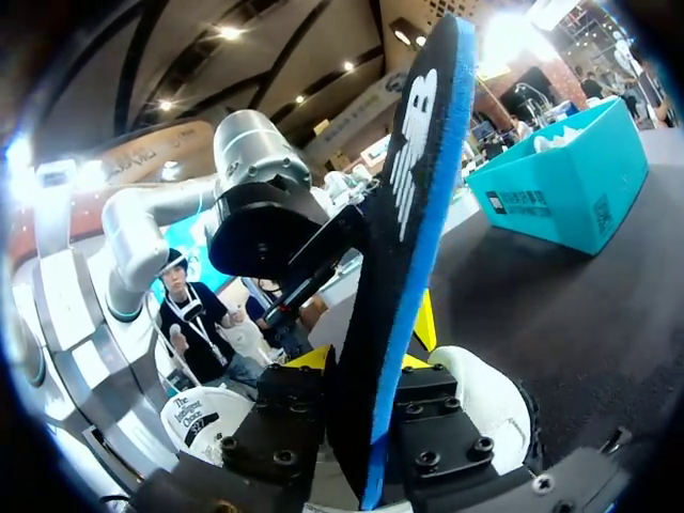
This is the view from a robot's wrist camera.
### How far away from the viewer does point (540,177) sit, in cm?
20.9cm

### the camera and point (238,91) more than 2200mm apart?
Yes

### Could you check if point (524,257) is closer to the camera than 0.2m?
No

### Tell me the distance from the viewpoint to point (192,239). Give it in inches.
50.5in

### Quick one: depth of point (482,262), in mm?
388mm

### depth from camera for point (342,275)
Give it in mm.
1358mm

